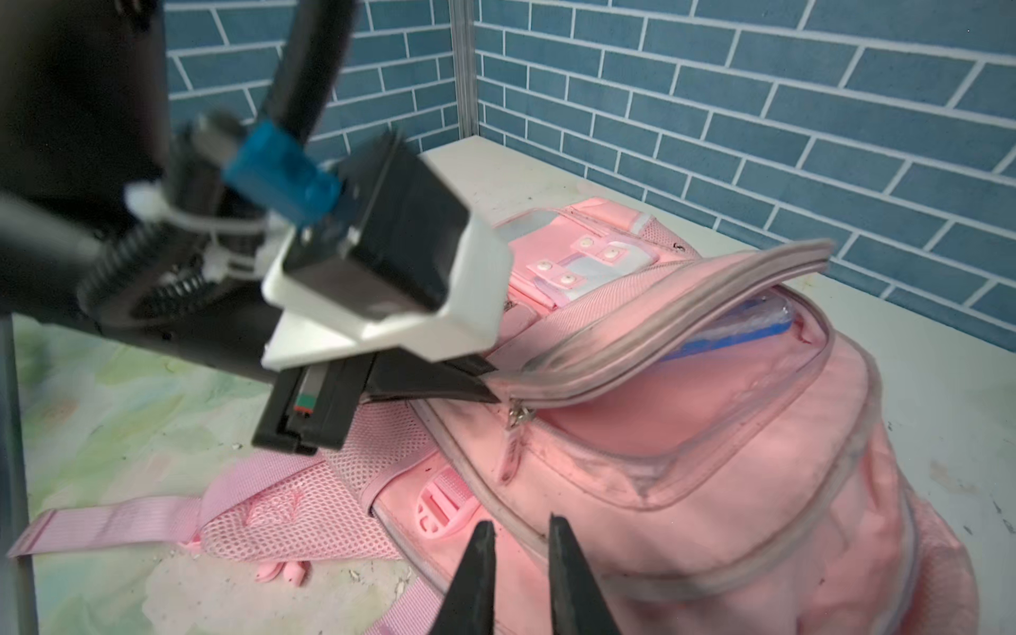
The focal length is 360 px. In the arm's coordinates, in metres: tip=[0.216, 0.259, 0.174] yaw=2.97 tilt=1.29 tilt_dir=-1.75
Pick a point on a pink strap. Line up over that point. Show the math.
Pink strap: pixel (160, 519)
Where the gripper would land: below the image
Offset right in the image ≈ -0.242 m
Offset up in the image ≈ 0.066 m
Image right, in the arm's axes = (cos(yaw), sin(yaw)) = (cos(2.97), sin(2.97)) = (-0.985, 0.171)
Image up, in the arm's axes = (-sin(yaw), cos(yaw)) = (-0.171, -0.985)
Move = offset right × image right + offset up × image up = -0.242 × (-0.985, 0.171) + 0.066 × (-0.171, -0.985) = (0.227, -0.106) m
Goal = tip + move = (0.216, 0.259) + (0.227, -0.106) = (0.443, 0.153) m
Length of the move = √(0.227² + (-0.106)²) = 0.251 m
Lined up before the move (within 0.02 m)? 0.251 ≥ 0.02, so no
